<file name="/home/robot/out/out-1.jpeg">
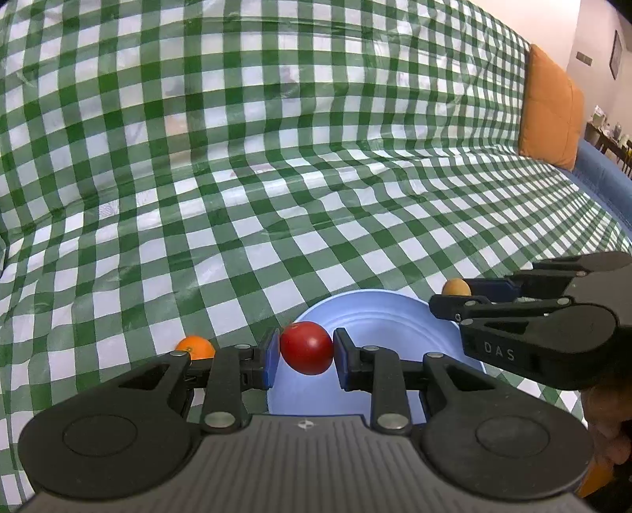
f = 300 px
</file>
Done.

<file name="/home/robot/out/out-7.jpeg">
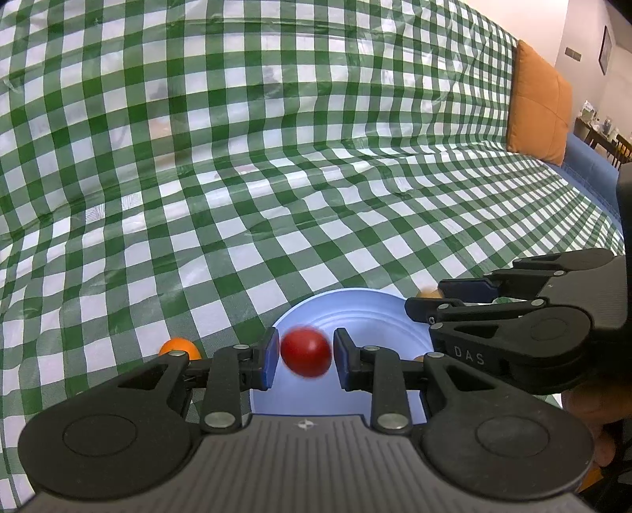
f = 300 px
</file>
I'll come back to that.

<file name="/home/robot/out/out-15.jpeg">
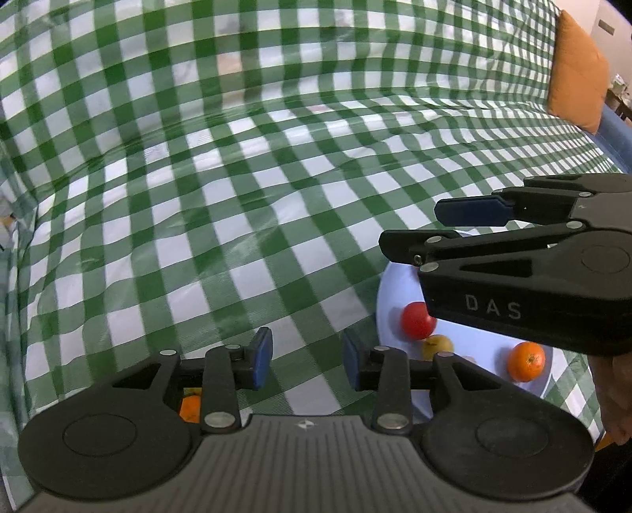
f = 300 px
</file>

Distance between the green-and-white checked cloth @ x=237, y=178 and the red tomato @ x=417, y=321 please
~24.4 centimeters
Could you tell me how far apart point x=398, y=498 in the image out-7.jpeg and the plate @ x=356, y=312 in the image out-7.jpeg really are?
~25.2 centimeters
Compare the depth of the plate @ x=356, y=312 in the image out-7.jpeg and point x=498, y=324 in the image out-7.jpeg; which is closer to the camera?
point x=498, y=324 in the image out-7.jpeg
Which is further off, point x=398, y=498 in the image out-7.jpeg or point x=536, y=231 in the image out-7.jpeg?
point x=536, y=231 in the image out-7.jpeg
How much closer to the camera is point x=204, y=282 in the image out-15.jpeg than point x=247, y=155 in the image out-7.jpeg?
21.5 centimeters
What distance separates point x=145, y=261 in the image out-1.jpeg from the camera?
~30.4 centimeters
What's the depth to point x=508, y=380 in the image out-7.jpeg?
~9.7 centimeters
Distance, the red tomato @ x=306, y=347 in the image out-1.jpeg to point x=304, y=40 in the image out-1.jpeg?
~47.0 centimeters
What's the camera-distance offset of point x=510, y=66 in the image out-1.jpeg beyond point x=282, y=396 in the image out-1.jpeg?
~38.3 centimeters
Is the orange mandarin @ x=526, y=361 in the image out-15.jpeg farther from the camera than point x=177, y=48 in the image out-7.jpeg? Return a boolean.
false
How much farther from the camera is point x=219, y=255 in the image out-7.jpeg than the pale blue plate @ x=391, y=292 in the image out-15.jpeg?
7.8 centimeters
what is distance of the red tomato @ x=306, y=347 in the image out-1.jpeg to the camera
~14.3 centimeters
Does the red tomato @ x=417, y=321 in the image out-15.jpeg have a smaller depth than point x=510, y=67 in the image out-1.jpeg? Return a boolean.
true
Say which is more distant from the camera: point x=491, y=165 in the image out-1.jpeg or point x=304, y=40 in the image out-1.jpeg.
point x=491, y=165 in the image out-1.jpeg
